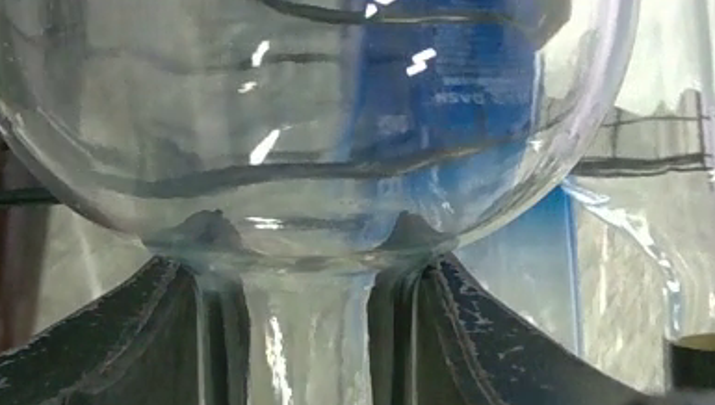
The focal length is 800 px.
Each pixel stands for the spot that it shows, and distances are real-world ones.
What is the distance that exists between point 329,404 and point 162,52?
6.1 cm

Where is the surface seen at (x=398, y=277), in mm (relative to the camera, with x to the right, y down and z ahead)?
(6, 11, 119)

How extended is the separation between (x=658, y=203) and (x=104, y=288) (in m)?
0.17

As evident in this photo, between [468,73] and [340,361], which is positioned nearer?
[468,73]

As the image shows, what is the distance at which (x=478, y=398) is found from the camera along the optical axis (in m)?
0.07

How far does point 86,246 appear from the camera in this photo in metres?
0.26

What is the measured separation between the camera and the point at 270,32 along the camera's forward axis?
0.300ft

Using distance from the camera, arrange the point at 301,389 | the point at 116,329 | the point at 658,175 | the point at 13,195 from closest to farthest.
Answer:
the point at 116,329
the point at 301,389
the point at 13,195
the point at 658,175

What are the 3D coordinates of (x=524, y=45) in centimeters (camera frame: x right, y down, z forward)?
(2.2, -2.0, 10.2)

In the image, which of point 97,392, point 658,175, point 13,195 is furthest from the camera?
point 658,175

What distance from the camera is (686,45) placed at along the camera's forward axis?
0.19 meters

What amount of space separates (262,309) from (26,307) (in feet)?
0.35

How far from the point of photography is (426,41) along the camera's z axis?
9.5 cm

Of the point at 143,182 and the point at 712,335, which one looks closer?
the point at 143,182

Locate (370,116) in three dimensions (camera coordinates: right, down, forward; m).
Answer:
(0.002, -0.010, 0.096)

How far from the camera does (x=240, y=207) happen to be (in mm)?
99

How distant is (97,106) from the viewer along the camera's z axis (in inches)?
3.81

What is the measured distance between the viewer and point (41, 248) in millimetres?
200

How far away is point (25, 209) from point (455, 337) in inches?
5.13

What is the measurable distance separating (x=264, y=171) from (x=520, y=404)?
41 millimetres

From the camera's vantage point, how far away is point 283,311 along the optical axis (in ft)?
0.39

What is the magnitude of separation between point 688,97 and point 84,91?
0.15 meters

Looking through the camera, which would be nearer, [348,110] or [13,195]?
[348,110]
